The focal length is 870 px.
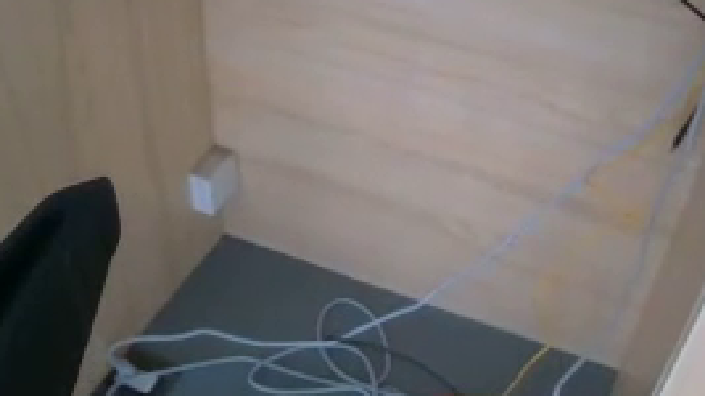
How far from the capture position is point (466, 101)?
1.130 metres

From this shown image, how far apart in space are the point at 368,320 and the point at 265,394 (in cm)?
20.2

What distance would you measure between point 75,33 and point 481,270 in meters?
0.670

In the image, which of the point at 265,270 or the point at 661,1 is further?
the point at 265,270

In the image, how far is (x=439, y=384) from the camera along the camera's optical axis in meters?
1.306

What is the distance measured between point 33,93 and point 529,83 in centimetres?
59.3

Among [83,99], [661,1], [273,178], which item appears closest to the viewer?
[661,1]

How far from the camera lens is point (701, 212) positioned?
2.548 feet

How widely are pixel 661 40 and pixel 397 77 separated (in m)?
0.341

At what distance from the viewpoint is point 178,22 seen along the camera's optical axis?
116.6 cm

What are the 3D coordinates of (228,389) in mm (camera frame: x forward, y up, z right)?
(1336, -301, -193)

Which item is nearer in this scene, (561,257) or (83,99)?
(83,99)

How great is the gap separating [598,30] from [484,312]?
21.53 inches

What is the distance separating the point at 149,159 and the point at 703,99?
751 mm

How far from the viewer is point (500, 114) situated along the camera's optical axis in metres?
1.120

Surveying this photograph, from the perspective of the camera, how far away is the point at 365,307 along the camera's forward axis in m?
1.407

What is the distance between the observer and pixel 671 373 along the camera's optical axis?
26.54 inches

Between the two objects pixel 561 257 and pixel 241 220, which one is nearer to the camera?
pixel 561 257

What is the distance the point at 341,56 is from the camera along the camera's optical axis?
3.808 feet

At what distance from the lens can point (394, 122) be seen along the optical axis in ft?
3.940

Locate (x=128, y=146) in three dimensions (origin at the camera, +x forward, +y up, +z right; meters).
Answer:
(1.208, 0.068, -0.309)

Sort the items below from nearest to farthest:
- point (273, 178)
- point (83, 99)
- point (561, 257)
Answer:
point (83, 99) → point (561, 257) → point (273, 178)

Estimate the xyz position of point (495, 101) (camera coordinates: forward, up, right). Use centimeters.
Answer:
(111.2, 12.1, 18.4)
